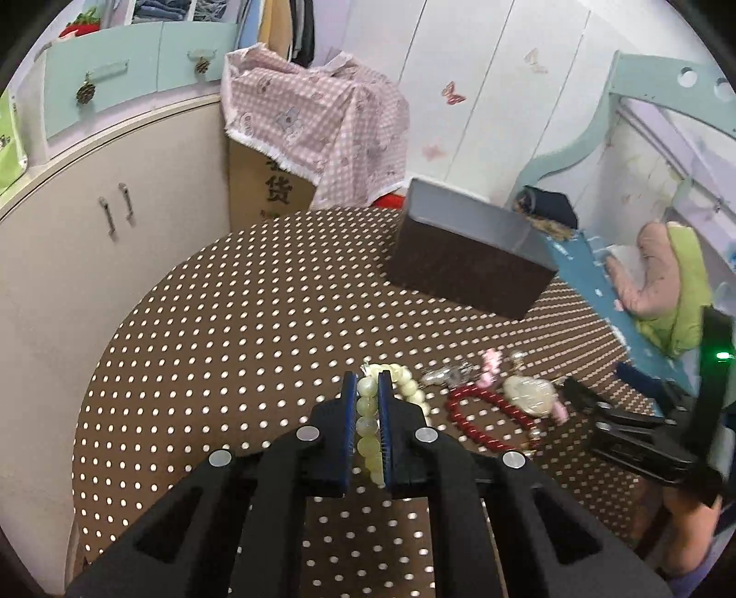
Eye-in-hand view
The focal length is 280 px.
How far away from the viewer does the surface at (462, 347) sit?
219 mm

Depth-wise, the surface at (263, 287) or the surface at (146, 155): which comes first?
the surface at (263, 287)

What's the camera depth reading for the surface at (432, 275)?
238 mm

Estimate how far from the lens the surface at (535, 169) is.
1247 mm

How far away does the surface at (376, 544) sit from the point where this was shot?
113 mm

